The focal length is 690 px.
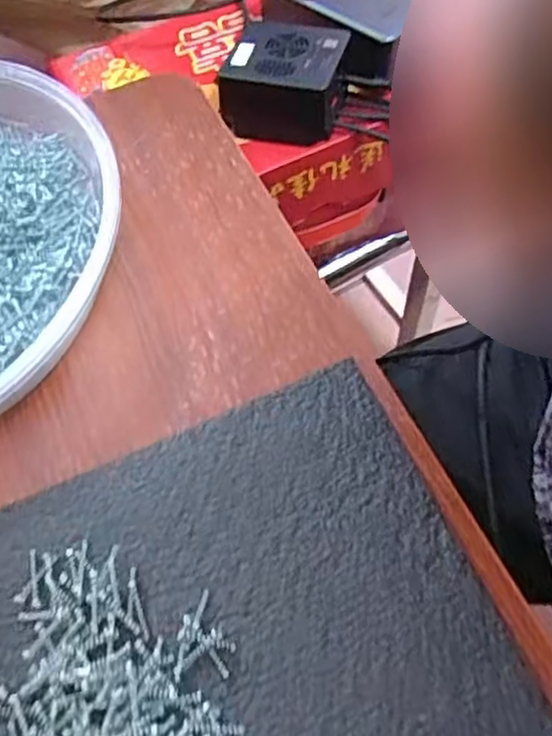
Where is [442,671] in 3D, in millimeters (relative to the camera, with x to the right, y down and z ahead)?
(53, 97, 244)

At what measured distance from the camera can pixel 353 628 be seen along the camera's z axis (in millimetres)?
252

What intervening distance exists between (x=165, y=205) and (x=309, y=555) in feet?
0.630

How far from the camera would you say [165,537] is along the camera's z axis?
10.56 inches

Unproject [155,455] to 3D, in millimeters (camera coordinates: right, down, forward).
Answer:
(-49, 34, 282)

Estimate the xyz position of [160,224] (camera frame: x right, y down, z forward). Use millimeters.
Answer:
(-60, -75, 351)

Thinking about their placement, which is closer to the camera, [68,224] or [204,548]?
[204,548]

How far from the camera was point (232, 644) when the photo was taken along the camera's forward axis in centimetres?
25.0

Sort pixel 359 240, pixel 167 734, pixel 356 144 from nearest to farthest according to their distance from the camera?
pixel 167 734 → pixel 356 144 → pixel 359 240

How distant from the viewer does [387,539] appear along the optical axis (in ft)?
0.863

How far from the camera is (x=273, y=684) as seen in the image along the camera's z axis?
245mm

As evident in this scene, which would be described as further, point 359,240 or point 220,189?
point 359,240

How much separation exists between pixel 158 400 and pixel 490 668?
0.520 ft

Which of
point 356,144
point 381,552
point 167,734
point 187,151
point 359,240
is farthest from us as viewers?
point 359,240

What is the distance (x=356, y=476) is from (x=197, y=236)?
0.150 metres

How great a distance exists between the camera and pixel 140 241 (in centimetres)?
34.4

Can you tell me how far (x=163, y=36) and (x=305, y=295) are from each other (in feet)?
1.050

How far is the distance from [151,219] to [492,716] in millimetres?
254

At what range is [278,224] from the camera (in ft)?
1.151

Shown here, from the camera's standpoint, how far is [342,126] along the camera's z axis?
1.541ft

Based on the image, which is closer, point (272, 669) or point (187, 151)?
point (272, 669)

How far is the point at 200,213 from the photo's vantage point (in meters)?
0.355

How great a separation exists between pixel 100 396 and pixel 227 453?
66 millimetres
